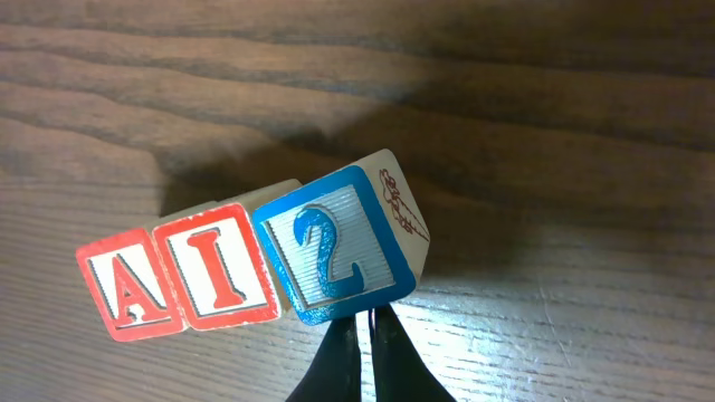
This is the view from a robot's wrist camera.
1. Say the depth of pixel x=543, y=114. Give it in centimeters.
Estimated at 8.7 centimeters.
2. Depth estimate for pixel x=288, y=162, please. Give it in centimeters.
Pixel x=288, y=162 sits about 10.9 centimeters away.
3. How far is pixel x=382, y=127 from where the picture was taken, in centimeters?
9.9 centimeters or so.
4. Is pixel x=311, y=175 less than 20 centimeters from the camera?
yes
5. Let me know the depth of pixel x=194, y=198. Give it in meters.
Estimated at 0.122 meters.
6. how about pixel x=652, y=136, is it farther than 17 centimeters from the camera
no
